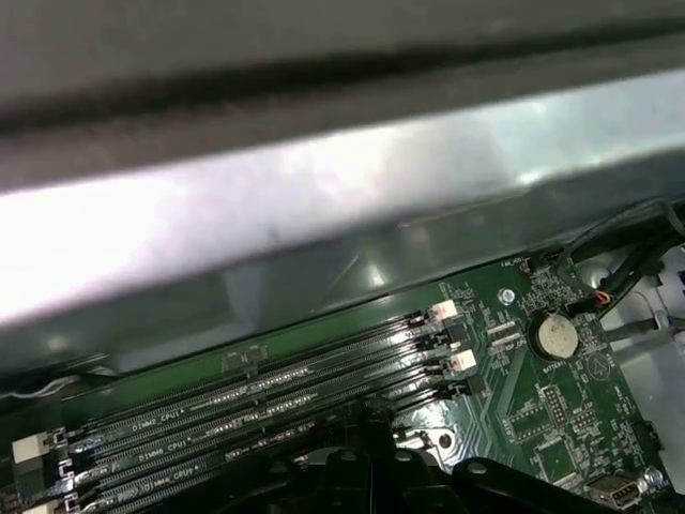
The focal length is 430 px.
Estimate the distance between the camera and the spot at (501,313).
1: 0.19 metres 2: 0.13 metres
1
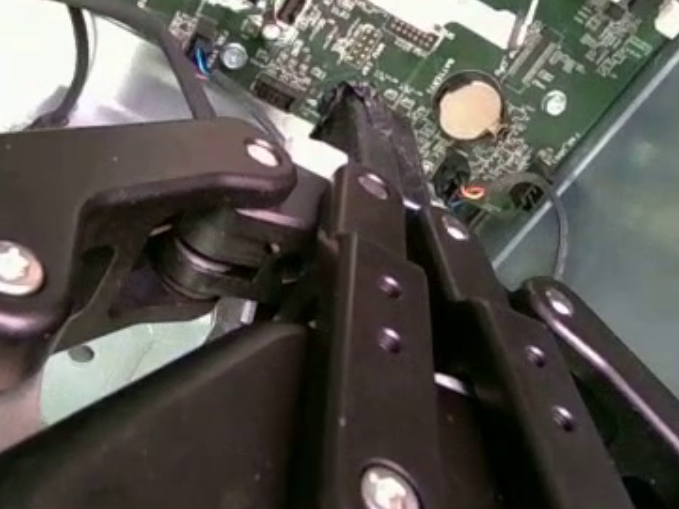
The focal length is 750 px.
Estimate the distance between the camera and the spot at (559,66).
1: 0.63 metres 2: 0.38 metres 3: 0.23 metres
3
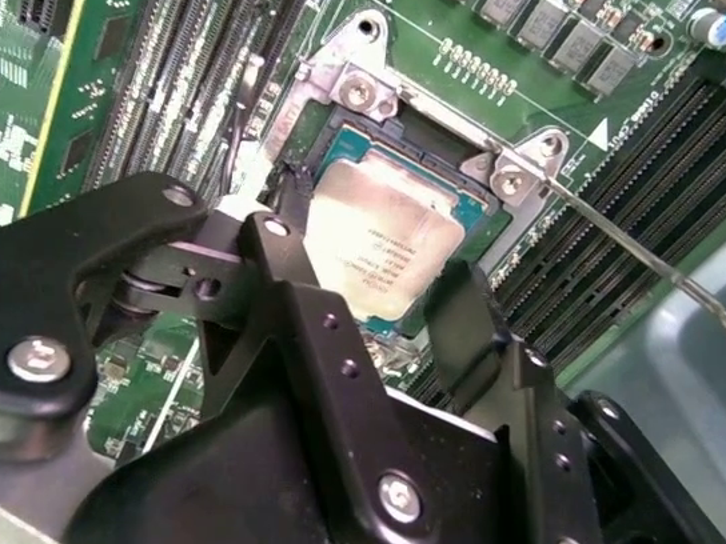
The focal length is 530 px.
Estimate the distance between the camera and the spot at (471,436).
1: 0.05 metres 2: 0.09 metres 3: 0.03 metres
2
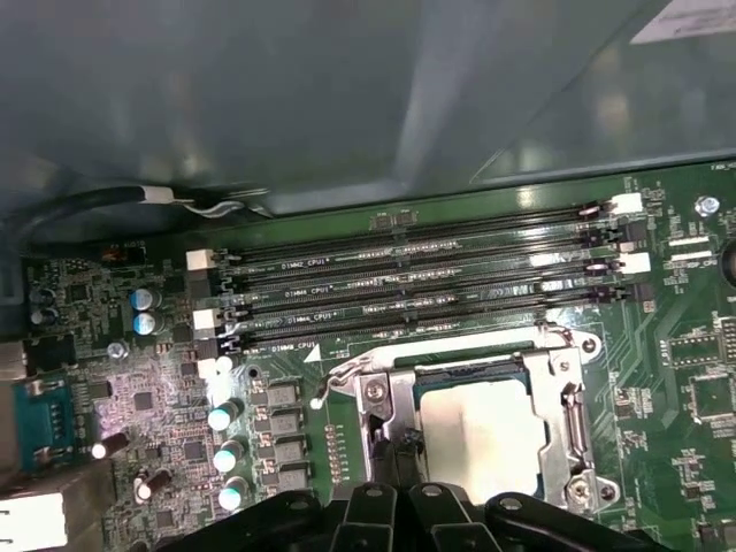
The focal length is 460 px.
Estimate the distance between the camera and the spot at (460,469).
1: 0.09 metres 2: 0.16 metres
2
